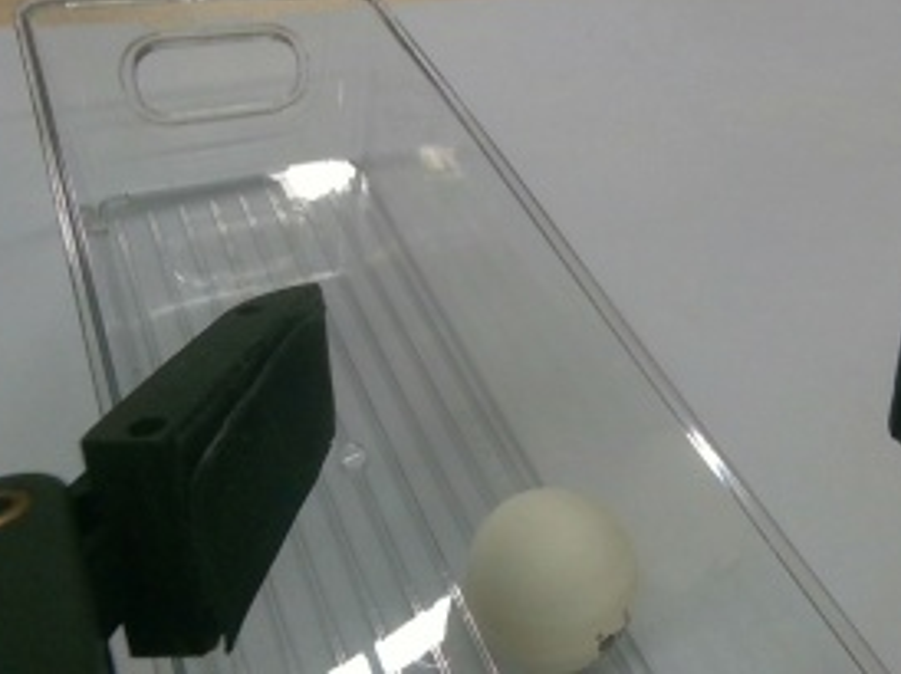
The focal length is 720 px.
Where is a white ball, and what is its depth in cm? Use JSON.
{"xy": [554, 570], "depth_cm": 15.5}
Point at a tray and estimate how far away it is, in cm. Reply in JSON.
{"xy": [274, 156], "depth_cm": 27.5}
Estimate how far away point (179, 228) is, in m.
0.24
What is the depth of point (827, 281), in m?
0.30
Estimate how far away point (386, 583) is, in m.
0.18
